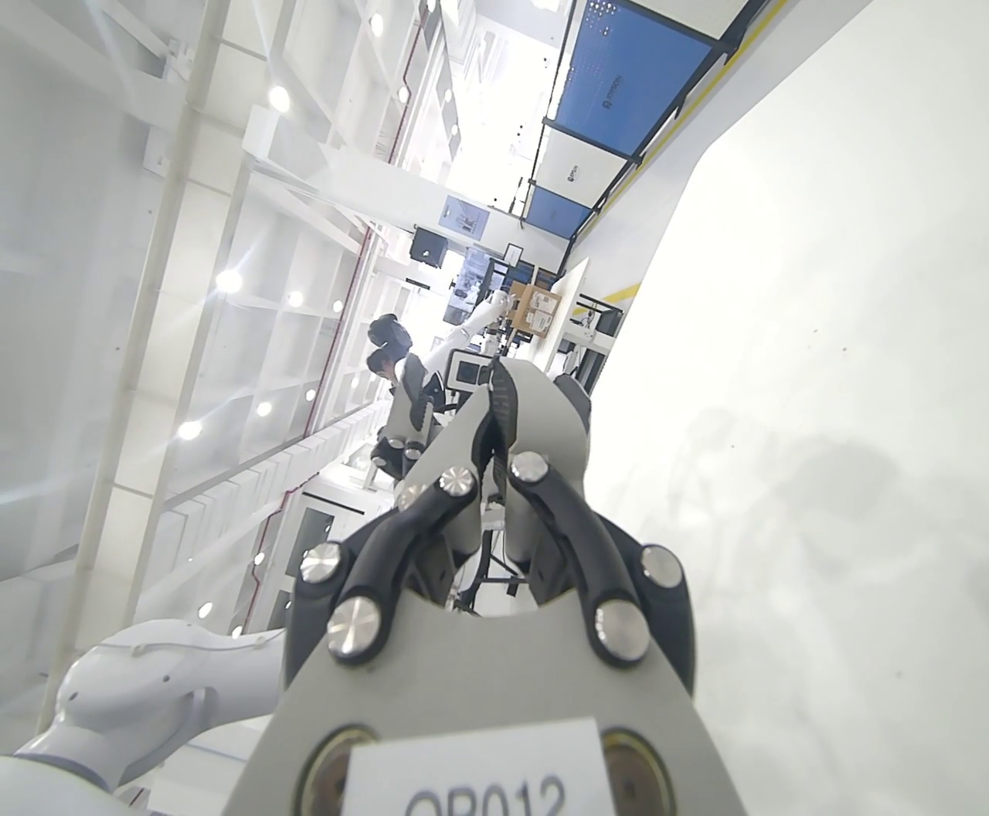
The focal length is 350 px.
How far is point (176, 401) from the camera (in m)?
2.661
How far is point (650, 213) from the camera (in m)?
2.615
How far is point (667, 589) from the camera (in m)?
0.066
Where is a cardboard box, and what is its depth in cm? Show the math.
Location: (534, 310)
Endpoints: (523, 330), (537, 287)
Size in the image = sqrt((537 - 523)^2 + (330 - 287)^2) = 45 px
Physical size ≈ 23.1 cm
Distance = focal length * physical size / size in the image = 350 * 23.1 / 45 = 179.7 cm
